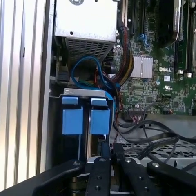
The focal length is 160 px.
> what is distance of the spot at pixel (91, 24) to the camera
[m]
around 0.165 m
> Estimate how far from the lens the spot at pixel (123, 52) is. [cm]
around 24.9 cm
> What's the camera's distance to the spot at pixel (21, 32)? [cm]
around 31.5 cm
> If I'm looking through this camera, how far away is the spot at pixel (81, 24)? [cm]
around 16.3 cm
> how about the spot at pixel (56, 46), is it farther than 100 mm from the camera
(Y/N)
Y
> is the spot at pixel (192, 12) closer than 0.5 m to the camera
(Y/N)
Y
